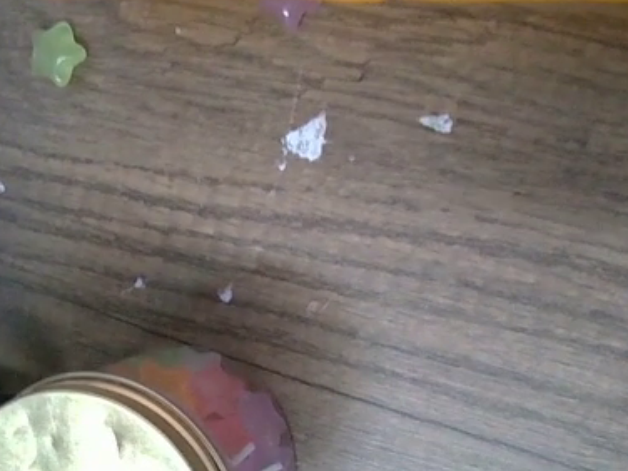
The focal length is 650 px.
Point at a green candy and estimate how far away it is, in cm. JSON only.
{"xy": [59, 55], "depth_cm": 22.8}
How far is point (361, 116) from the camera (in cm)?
20.7
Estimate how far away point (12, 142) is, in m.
0.242
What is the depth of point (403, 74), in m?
0.203
